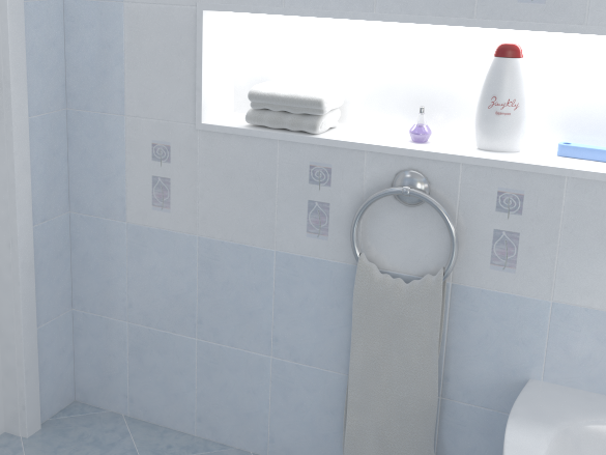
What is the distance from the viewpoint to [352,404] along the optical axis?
8.39 feet

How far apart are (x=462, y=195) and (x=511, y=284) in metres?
0.26

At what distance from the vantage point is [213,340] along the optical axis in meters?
2.79

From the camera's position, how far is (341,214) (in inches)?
98.8

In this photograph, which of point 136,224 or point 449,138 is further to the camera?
point 136,224

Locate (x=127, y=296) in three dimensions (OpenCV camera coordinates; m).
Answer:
(-0.55, 0.22, 2.88)

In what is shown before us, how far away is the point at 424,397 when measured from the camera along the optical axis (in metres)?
2.48

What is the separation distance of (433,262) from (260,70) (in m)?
0.77

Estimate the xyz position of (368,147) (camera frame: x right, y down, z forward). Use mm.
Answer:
(170, -209, 2421)

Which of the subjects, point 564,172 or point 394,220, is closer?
point 564,172

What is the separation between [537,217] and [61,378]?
1616mm

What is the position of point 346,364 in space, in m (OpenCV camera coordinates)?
(0.12, 0.39, 2.63)

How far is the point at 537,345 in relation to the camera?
2.39 metres

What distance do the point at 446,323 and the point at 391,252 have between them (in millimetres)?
238

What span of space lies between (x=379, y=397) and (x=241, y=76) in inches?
39.8

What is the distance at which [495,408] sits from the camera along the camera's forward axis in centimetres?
248

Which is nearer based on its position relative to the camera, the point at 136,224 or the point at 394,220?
the point at 394,220

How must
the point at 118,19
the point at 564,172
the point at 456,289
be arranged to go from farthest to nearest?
the point at 118,19
the point at 456,289
the point at 564,172

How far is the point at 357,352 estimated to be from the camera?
2.52 meters

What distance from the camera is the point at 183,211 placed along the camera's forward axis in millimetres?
2709

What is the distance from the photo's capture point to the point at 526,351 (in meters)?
2.41

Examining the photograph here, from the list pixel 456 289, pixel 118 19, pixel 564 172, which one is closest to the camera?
pixel 564 172

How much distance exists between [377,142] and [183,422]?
1.13m
